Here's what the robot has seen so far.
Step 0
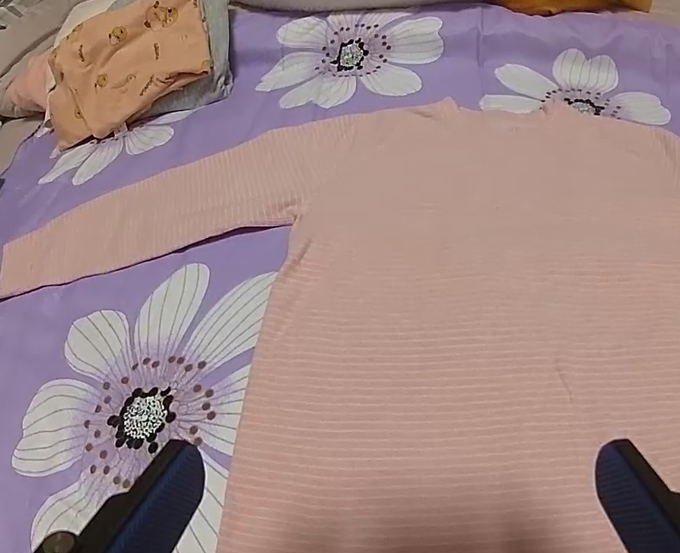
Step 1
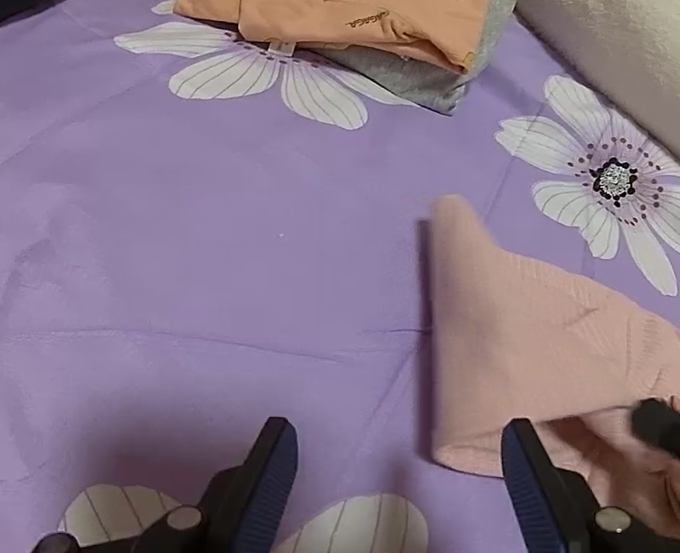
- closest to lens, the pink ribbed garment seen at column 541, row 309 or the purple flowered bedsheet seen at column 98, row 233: The purple flowered bedsheet
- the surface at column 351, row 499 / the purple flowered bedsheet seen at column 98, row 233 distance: 0.161 metres
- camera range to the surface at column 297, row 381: 0.187 metres
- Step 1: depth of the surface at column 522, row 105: 0.399 metres
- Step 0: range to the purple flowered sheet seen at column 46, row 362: 0.326 metres
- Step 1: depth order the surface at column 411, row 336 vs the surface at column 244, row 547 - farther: The surface at column 411, row 336
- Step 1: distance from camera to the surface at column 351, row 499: 0.163 metres
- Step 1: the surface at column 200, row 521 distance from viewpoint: 0.076 metres
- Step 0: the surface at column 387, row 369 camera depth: 0.277 metres
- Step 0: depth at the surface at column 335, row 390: 0.272 metres
